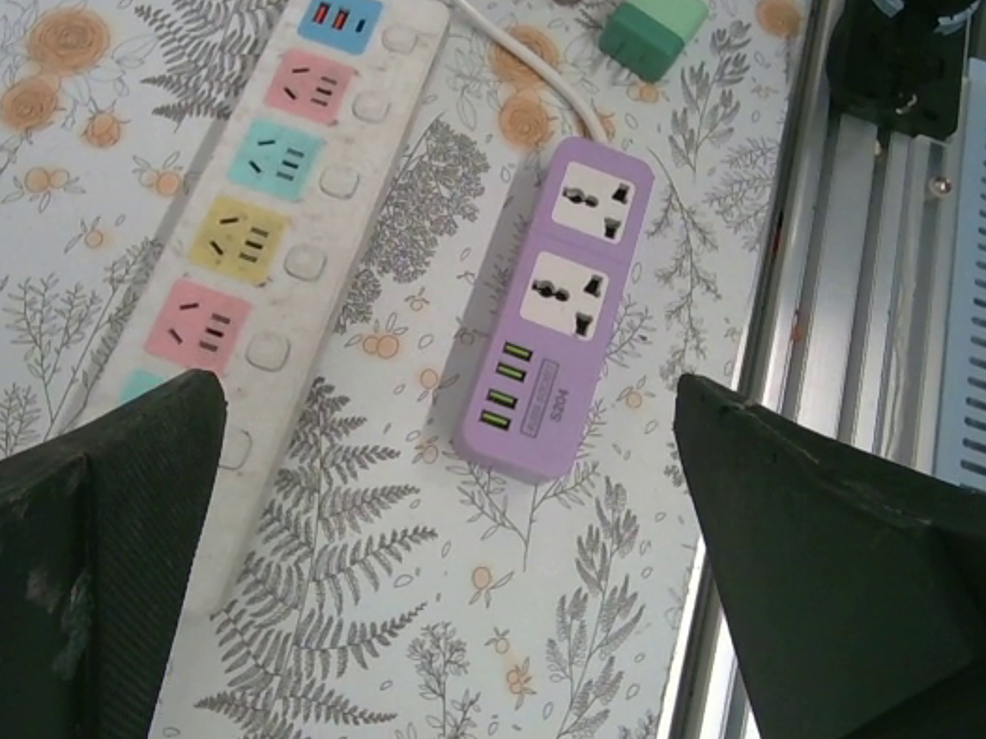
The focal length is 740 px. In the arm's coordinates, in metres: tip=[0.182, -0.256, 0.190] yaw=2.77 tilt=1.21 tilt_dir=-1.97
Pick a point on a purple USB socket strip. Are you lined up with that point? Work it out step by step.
Purple USB socket strip: at (541, 369)
Going straight down, the gripper lands at: (413, 478)
Error right in the image: about 0.052 m
Error up in the image: about 0.043 m
Image right, in the arm's axes = (cos(yaw), sin(yaw)) = (cos(2.77), sin(2.77)) = (-0.932, 0.363)
Image up, in the arm's axes = (-sin(yaw), cos(yaw)) = (-0.363, -0.932)
Move = error right * image right + error up * image up = 0.052 * (-0.932, 0.363) + 0.043 * (-0.363, -0.932) = (-0.064, -0.021) m
Goal = tip + move = (0.182, -0.256) + (-0.064, -0.021) = (0.118, -0.277) m
Length of the move = sqrt((-0.064)^2 + (-0.021)^2) = 0.067 m
Lined up (within 0.02 m)? 0.067 >= 0.02, so no
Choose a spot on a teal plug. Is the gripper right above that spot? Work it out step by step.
Teal plug: at (657, 21)
Going straight down, the gripper lands at: (413, 478)
Error right in the image: about 0.122 m
Error up in the image: about 0.233 m
Image right, in the arm's axes = (cos(yaw), sin(yaw)) = (cos(2.77), sin(2.77)) = (-0.932, 0.363)
Image up, in the arm's axes = (-sin(yaw), cos(yaw)) = (-0.363, -0.932)
Move = error right * image right + error up * image up = 0.122 * (-0.932, 0.363) + 0.233 * (-0.363, -0.932) = (-0.198, -0.173) m
Goal = tip + move = (0.182, -0.256) + (-0.198, -0.173) = (-0.016, -0.429) m
Length of the move = sqrt((-0.198)^2 + (-0.173)^2) = 0.263 m
Lined up (within 0.02 m)? 0.263 >= 0.02, so no
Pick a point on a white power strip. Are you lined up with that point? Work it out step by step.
White power strip: at (242, 302)
Going straight down, the gripper lands at: (413, 478)
Error right in the image: about -0.076 m
Error up in the image: about 0.067 m
Image right, in the arm's axes = (cos(yaw), sin(yaw)) = (cos(2.77), sin(2.77)) = (-0.932, 0.363)
Image up, in the arm's axes = (-sin(yaw), cos(yaw)) = (-0.363, -0.932)
Move = error right * image right + error up * image up = -0.076 * (-0.932, 0.363) + 0.067 * (-0.363, -0.932) = (0.047, -0.090) m
Goal = tip + move = (0.182, -0.256) + (0.047, -0.090) = (0.229, -0.346) m
Length of the move = sqrt(0.047^2 + (-0.090)^2) = 0.102 m
Lined up (within 0.02 m)? 0.102 >= 0.02, so no
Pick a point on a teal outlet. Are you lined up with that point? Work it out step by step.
Teal outlet: at (274, 158)
Going straight down, the gripper lands at: (413, 478)
Error right in the image: about -0.068 m
Error up in the image: about 0.136 m
Image right, in the arm's axes = (cos(yaw), sin(yaw)) = (cos(2.77), sin(2.77)) = (-0.932, 0.363)
Image up, in the arm's axes = (-sin(yaw), cos(yaw)) = (-0.363, -0.932)
Move = error right * image right + error up * image up = -0.068 * (-0.932, 0.363) + 0.136 * (-0.363, -0.932) = (0.014, -0.151) m
Goal = tip + move = (0.182, -0.256) + (0.014, -0.151) = (0.196, -0.407) m
Length of the move = sqrt(0.014^2 + (-0.151)^2) = 0.152 m
Lined up (within 0.02 m)? 0.152 >= 0.02, so no
